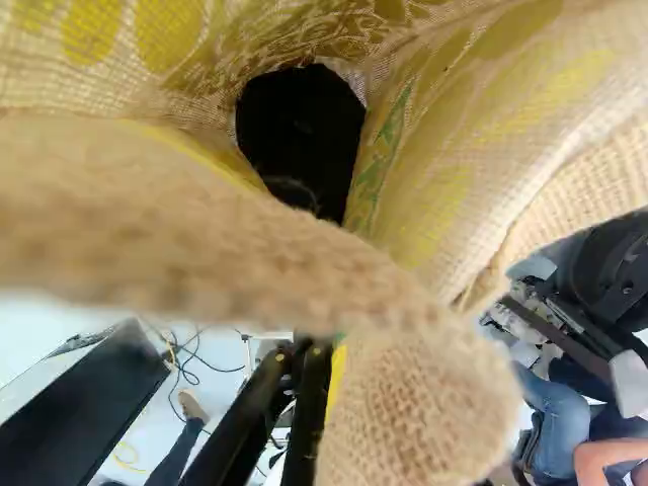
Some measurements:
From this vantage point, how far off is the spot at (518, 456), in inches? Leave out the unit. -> 46.8
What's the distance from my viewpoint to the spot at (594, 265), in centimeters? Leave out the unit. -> 71.1
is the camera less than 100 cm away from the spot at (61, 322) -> no
